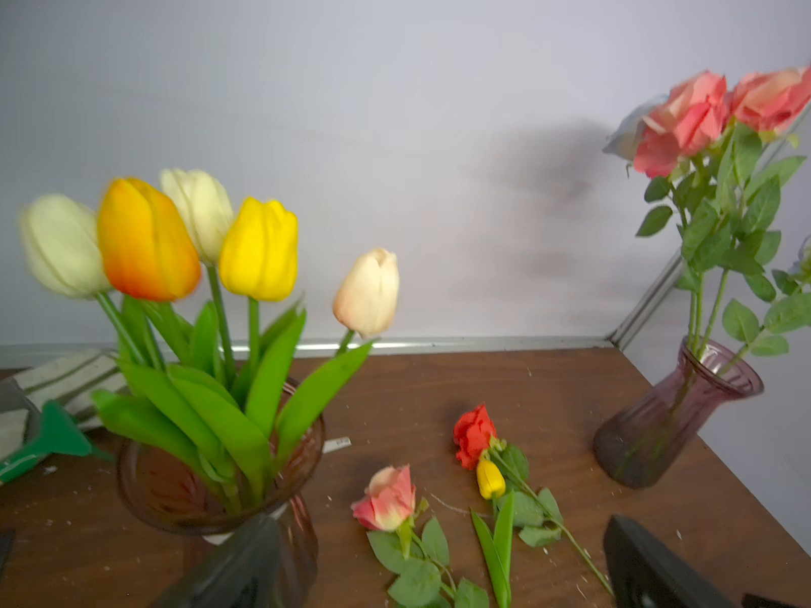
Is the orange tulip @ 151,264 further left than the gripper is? yep
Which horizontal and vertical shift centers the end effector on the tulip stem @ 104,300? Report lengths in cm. 16.5 left; 2.4 up
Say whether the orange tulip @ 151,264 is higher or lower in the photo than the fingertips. higher
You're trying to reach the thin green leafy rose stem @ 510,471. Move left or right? right
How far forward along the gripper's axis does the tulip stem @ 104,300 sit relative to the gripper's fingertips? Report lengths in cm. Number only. 9.4
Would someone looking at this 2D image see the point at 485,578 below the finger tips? yep
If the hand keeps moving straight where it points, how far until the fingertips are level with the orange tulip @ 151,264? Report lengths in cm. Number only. 6.7
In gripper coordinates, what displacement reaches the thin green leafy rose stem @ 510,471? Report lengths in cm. 9.9 right; 28.5 down; 27.2 forward
